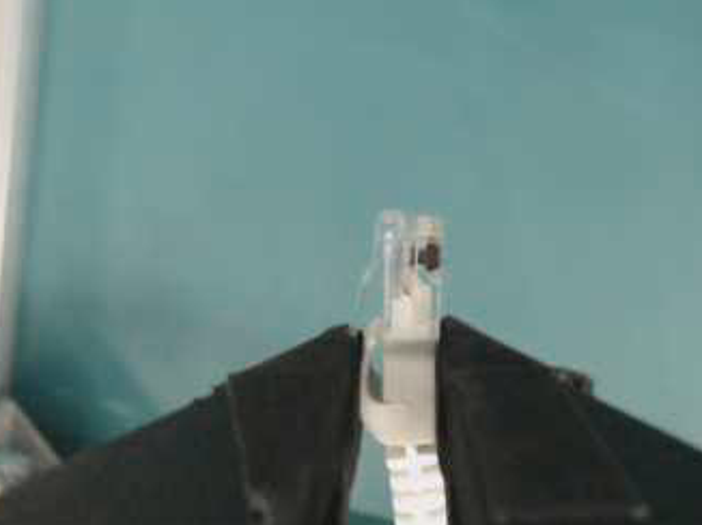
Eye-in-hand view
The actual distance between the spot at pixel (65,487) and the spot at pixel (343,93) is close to 15 centimetres.
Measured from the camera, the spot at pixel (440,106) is 23 centimetres away.
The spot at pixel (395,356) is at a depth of 16 centimetres.
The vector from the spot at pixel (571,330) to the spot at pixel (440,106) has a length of 4 centimetres.
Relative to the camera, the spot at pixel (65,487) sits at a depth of 9 centimetres.
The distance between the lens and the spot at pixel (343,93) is 23 centimetres.
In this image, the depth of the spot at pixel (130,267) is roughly 25 centimetres.
